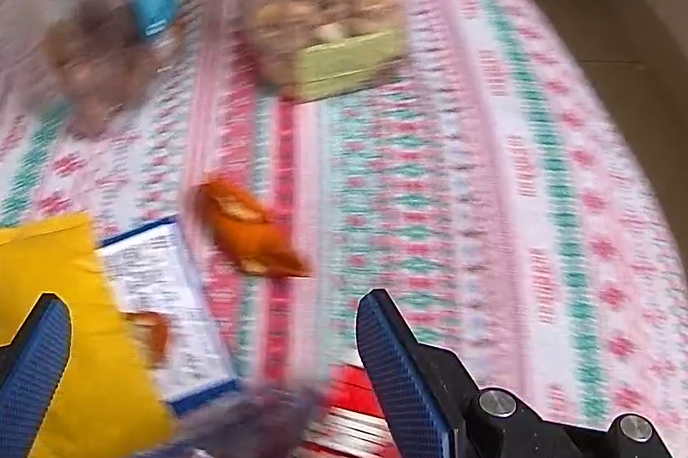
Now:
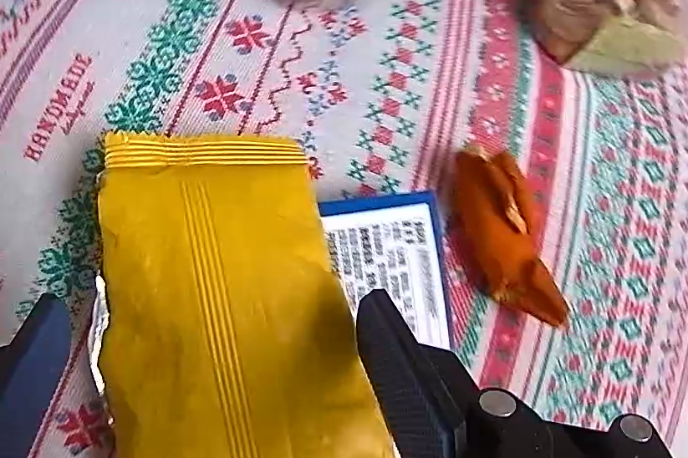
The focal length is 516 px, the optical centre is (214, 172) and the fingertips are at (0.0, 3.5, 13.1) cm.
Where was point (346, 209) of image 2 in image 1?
[117, 239]
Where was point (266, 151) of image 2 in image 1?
[66, 221]
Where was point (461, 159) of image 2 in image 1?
[200, 190]
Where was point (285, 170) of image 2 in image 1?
[77, 227]
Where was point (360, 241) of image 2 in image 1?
[127, 255]
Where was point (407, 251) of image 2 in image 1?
[160, 253]
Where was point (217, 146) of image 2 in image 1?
[41, 226]
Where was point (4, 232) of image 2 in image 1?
out of view
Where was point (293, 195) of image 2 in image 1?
[80, 239]
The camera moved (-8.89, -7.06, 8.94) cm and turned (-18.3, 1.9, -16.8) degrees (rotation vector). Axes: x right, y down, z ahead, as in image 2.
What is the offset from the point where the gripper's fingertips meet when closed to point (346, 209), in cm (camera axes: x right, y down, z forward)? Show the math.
In image 1: (117, 239)
Lens distortion: small
Without the rotation = (117, 239) rotated by (18.3, -1.9, 16.8) degrees = (106, 40)
Shift in x = 106 − 346 = -240 px
Pixels from centre = 106 − 214 = -108 px
Depth = (focal length × move right − pixels from centre × move ahead) / shift = (516 × (-8.89) − (-108) × 8.94) / (-240) = (-4587.24 − (-965.52)) / (-240) = -3621.72 / (-240) = 15.1 cm
Right of the camera = (x − centre x) × depth / focal length = (346 − 214) × 15.1 / 516 = 3.9 cm
Down from the camera = (y − centre y) × depth / focal length = (209 − 172) × 15.1 / 516 = 1.1 cm
From the fingertips = (right, down, depth) − fingertips = (3.9, 1.1, 15.1) − (0.0, 3.5, 13.1) = (3.9, -2.4, 2.0) cm
Would closing now pinch that exact spot? no
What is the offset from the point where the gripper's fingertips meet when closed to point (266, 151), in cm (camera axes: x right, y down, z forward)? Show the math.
In image 1: (66, 221)
Lens distortion: small
Without the rotation = (66, 221) rotated by (18.3, -1.9, 16.8) degrees = (58, 6)
Shift in x = 58 − 266 = -208 px
Pixels from centre = 58 − 214 = -156 px
Depth = (focal length × move right − pixels from centre × move ahead) / shift = (516 × (-8.89) − (-156) × 8.94) / (-208) = (-4587.24 − (-1394.64)) / (-208) = -3192.6 / (-208) = 15.3 cm
Right of the camera = (x − centre x) × depth / focal length = (266 − 214) × 15.3 / 516 = 1.5 cm
Down from the camera = (y − centre y) × depth / focal length = (151 − 172) × 15.3 / 516 = -0.6 cm
From the fingertips = (right, down, depth) − fingertips = (1.5, -0.6, 15.3) − (0.0, 3.5, 13.1) = (1.5, -4.1, 2.2) cm
Would closing now pinch that exact spot? no
